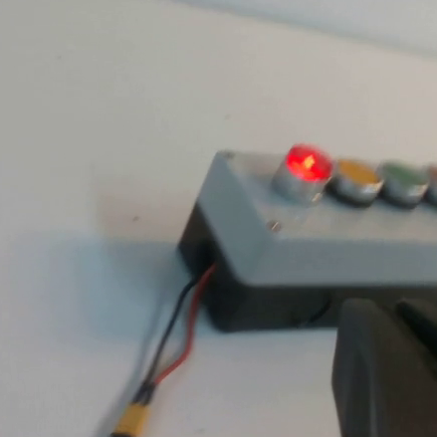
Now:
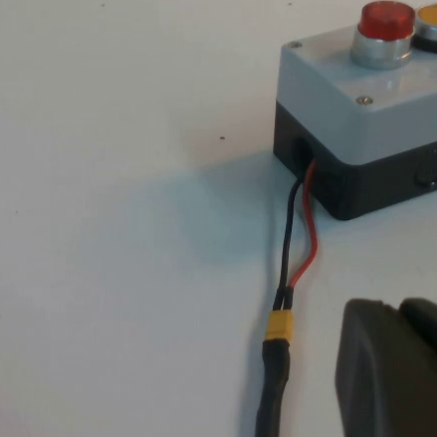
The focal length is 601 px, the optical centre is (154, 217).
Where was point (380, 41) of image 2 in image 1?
[300, 177]
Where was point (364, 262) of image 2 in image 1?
[231, 378]
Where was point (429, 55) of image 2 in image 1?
[336, 203]
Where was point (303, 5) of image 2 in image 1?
[242, 123]
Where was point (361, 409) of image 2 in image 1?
on the gripper
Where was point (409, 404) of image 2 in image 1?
on the gripper
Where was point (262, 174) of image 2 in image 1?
[161, 265]
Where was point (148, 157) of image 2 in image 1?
[57, 214]
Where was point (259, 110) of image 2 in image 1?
[176, 204]
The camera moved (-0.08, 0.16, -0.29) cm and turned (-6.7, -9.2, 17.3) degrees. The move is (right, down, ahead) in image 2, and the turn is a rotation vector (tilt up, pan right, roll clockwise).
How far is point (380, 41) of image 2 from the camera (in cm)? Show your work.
Match in image 1: (300, 177)
Lens distortion: small
Corrected for the turn = (300, 177) rotated by (6.7, 9.2, -17.3) degrees = (379, 42)
Parallax in x = 379 - 380 = -1 px, too small to triangulate
Depth by eye ≈ 27.6 cm
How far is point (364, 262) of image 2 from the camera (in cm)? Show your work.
Match in image 1: (231, 378)
Lens distortion: small
Corrected for the turn = (231, 378) rotated by (6.7, 9.2, -17.3) degrees = (363, 265)
Parallax in y = 265 - 262 = 3 px, too small to triangulate
Depth by eye ≈ 28.8 cm
